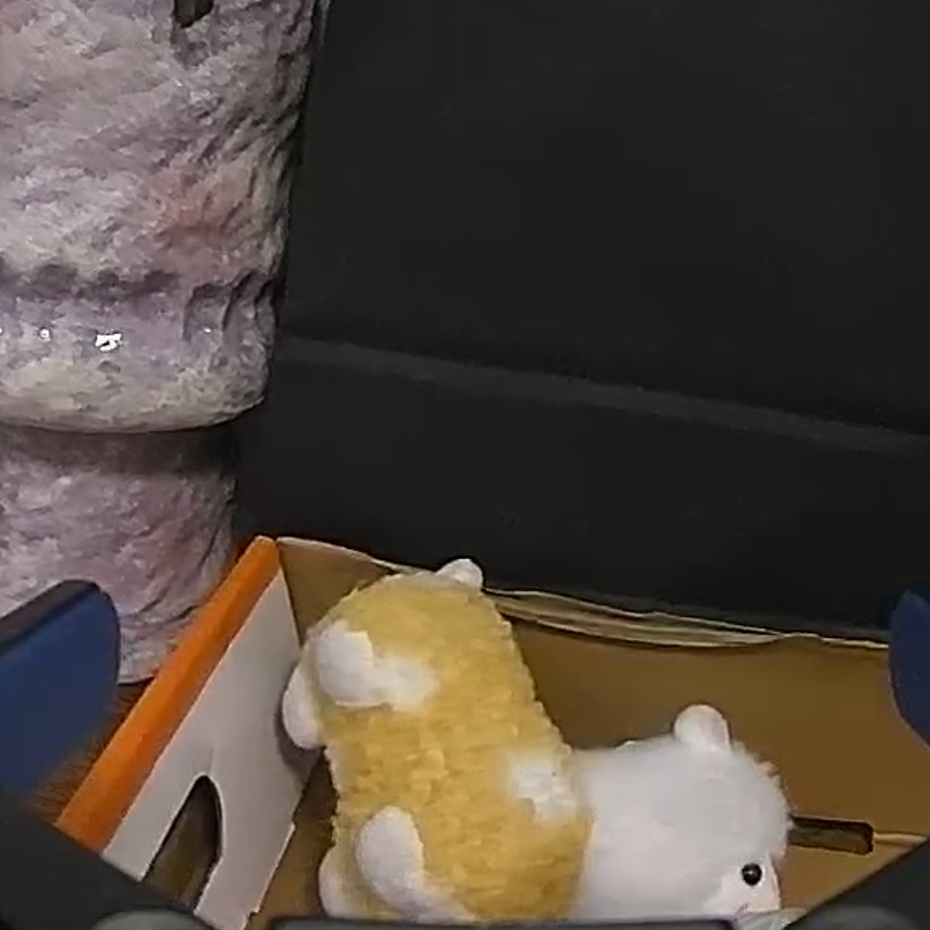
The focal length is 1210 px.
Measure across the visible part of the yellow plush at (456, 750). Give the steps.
Physical span ~ 5.3 cm
Edge pixels: (333, 777), (557, 729)
Span in pixels = sqrt((557 - 333)**2 + (777 - 729)**2) = 229 px
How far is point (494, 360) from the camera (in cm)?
32.6
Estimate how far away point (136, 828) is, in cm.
21.4
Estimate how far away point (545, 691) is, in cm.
32.8
